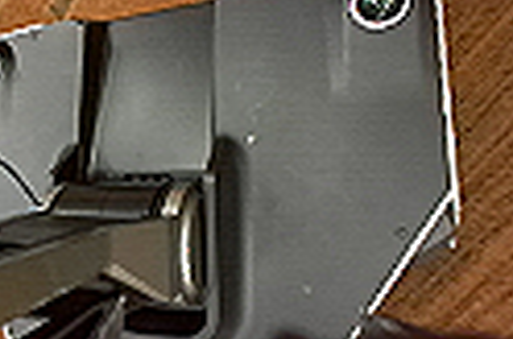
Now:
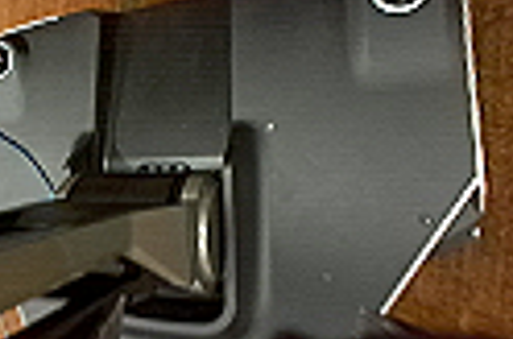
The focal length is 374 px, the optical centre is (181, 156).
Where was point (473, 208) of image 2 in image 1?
[448, 220]
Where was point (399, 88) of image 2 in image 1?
[377, 103]
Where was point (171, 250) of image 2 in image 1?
[153, 265]
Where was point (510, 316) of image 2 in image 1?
[487, 320]
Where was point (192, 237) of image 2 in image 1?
[174, 252]
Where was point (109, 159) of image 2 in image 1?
[94, 167]
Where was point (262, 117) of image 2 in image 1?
[244, 130]
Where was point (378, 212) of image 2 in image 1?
[357, 225]
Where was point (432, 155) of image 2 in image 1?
[408, 169]
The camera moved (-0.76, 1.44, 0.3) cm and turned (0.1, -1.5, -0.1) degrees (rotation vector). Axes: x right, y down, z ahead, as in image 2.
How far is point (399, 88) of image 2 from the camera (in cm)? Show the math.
Same point in image 1: (377, 103)
Lens distortion: small
Without the rotation = (377, 103) rotated by (-0.1, 1.5, 0.1) degrees = (390, 103)
Parallax in y = 103 − 88 = 15 px
Pixels from centre = 103 − 156 = -53 px
Depth = (focal length × move down − pixels from centre × move ahead) / parallax = (374 × 1.44 − (-53) × 0.3) / 15 = (538.56 − (-15.9)) / 15 = 554.46 / 15 = 37.0 cm
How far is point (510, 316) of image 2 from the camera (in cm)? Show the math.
Same point in image 1: (487, 320)
Lens distortion: small
Without the rotation = (487, 320) rotated by (-0.1, 1.5, 0.1) degrees = (504, 325)
Parallax in y = 325 − 316 = 9 px, too small to triangulate
Depth by eye ≈ 54.7 cm
